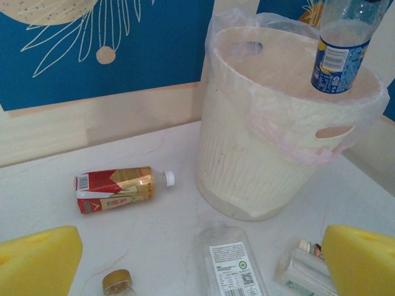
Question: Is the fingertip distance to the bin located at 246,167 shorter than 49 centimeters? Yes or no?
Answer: yes

